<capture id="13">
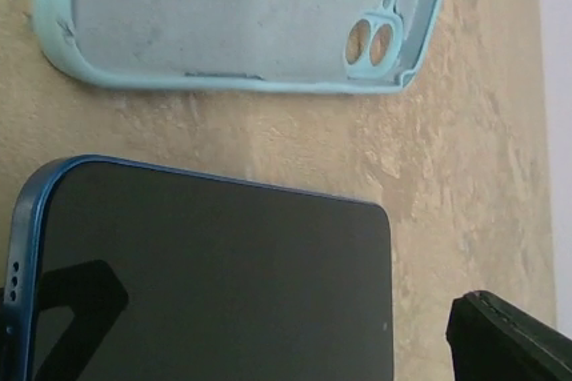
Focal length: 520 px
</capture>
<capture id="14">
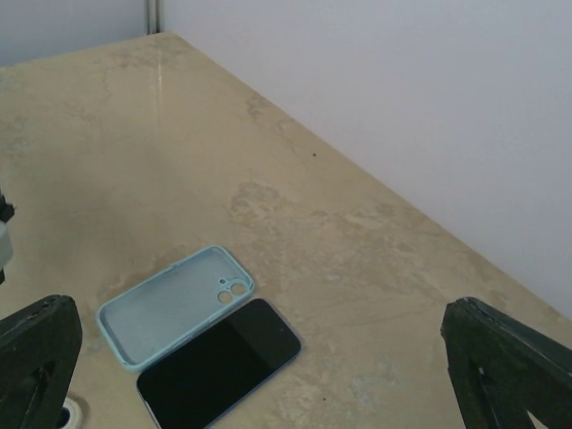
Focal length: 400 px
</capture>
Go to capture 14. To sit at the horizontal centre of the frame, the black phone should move right.
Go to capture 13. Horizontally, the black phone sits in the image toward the left.
